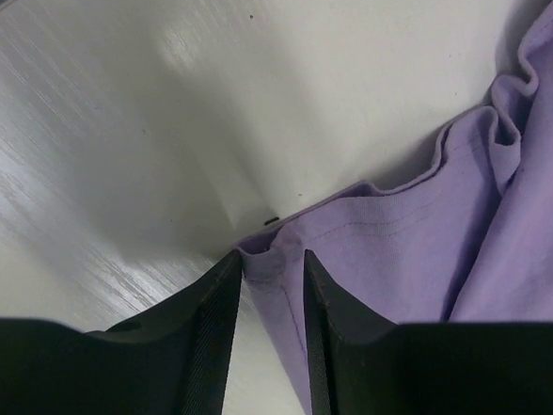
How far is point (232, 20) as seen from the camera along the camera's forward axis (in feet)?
0.37

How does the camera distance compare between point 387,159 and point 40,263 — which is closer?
point 40,263

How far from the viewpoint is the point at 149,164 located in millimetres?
122

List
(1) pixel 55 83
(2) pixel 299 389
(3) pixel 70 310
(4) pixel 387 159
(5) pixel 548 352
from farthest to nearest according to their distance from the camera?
(2) pixel 299 389
(4) pixel 387 159
(3) pixel 70 310
(1) pixel 55 83
(5) pixel 548 352

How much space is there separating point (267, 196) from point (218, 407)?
0.240 feet

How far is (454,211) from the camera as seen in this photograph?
18.0cm

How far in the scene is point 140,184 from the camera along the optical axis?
0.405 ft

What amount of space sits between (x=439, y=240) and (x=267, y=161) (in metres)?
0.10

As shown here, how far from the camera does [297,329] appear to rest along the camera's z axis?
0.580 feet

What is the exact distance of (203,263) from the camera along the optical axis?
145 millimetres

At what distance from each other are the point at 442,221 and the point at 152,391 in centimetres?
16.0

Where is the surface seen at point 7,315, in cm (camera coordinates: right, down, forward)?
(-9.2, 3.7, 12.6)

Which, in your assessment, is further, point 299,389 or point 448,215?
point 299,389

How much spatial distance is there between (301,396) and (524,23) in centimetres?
21.2

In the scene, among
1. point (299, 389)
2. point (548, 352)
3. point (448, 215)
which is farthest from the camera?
point (299, 389)

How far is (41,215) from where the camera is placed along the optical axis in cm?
11.6

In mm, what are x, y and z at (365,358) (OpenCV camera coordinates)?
(11, 18, 44)

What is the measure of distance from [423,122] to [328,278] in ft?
0.28

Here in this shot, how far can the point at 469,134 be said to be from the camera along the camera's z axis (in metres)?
0.16

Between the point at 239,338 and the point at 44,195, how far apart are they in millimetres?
101

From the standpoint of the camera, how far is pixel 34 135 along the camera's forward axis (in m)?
0.11

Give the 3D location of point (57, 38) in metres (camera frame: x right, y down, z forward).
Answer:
(-0.058, -0.045, 0.099)

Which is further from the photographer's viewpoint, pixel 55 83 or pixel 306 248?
pixel 306 248
